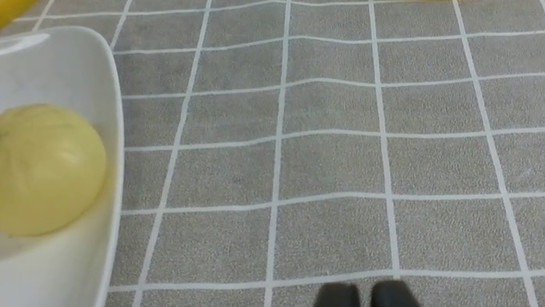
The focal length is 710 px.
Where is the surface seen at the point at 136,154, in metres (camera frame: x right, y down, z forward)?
(-0.063, 0.000, 0.337)

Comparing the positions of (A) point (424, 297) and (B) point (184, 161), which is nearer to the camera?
(A) point (424, 297)

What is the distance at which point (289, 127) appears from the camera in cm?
33.6

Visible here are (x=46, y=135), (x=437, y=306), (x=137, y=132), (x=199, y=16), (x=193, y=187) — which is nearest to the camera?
(x=437, y=306)

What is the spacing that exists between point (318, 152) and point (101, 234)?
0.100 metres

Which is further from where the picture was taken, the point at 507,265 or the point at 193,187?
the point at 193,187

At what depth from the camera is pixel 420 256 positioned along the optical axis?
27.0cm

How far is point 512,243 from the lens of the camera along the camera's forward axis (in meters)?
0.270

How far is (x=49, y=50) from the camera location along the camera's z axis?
37.1 cm

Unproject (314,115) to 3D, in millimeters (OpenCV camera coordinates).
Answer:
(20, -18, 340)

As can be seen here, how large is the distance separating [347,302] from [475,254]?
0.177m

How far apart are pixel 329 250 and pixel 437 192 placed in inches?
2.14

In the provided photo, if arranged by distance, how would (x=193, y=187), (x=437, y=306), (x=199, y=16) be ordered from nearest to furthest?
(x=437, y=306), (x=193, y=187), (x=199, y=16)

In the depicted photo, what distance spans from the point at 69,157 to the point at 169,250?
0.053 meters

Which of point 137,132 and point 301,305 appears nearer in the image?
point 301,305

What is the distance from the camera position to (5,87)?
1.214 feet

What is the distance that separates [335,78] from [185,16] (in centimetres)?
11.4

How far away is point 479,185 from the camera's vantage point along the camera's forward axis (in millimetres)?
295

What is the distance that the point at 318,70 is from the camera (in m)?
0.366

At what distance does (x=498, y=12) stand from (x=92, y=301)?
0.888 ft

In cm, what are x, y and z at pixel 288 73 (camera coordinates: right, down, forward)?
(0.8, -4.2, 36.9)

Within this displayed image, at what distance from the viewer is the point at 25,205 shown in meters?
0.274

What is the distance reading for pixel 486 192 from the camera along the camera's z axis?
11.47 inches
